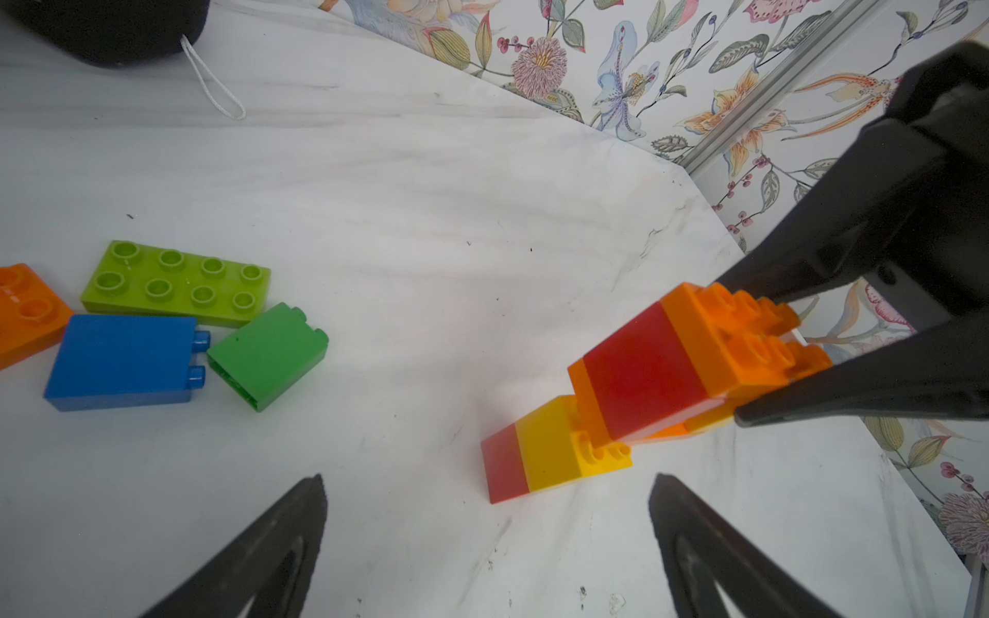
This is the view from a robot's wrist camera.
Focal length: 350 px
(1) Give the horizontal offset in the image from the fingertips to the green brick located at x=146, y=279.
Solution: 156 millimetres to the left
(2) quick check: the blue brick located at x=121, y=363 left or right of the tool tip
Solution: left
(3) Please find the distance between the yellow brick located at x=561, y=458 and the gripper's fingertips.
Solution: 57 millimetres
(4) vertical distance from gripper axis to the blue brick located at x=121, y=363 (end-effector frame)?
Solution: 8 millimetres up
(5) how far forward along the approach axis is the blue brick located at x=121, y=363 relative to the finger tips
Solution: 46 millimetres
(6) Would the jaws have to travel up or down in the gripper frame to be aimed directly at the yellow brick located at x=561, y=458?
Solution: down
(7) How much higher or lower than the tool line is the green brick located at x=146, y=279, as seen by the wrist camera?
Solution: 25 millimetres up
